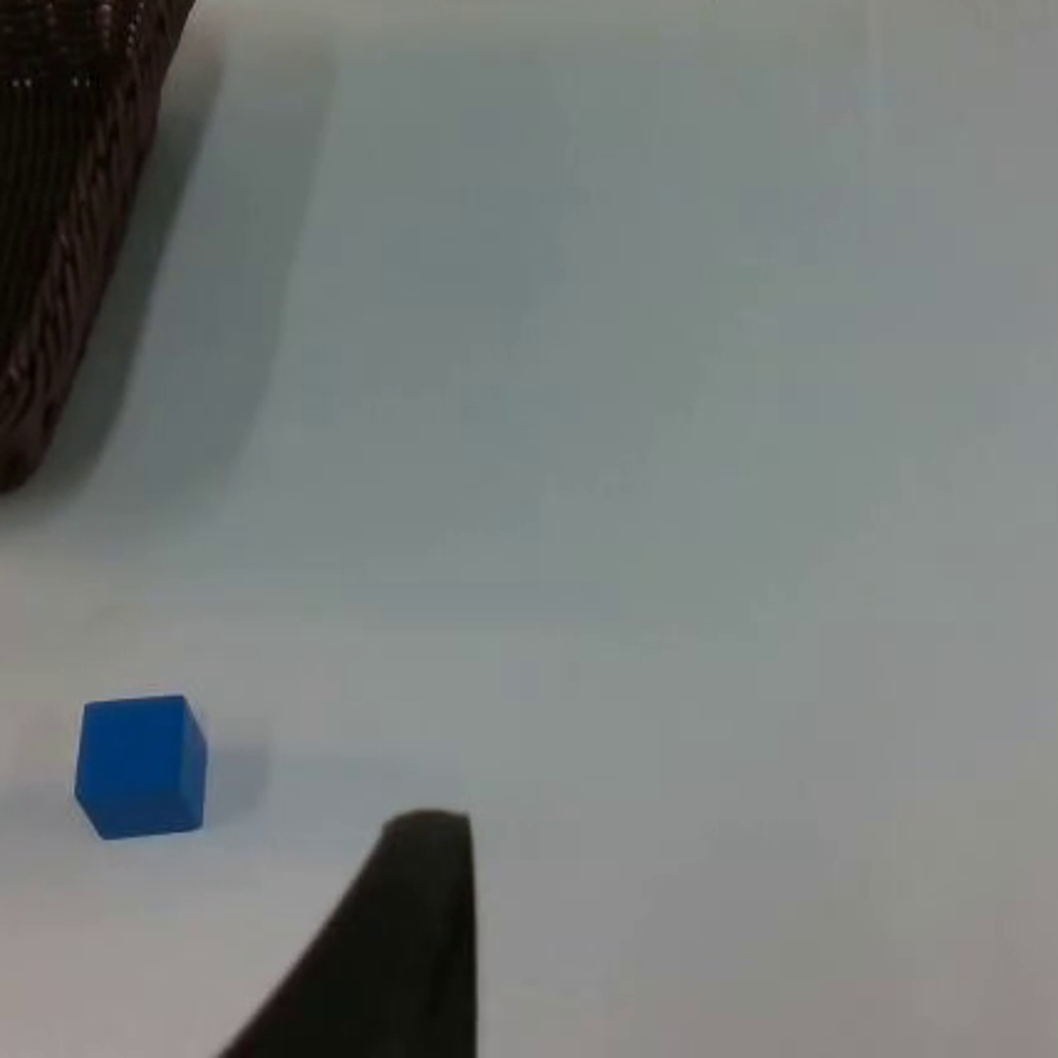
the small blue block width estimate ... 4 cm
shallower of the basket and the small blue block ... the small blue block
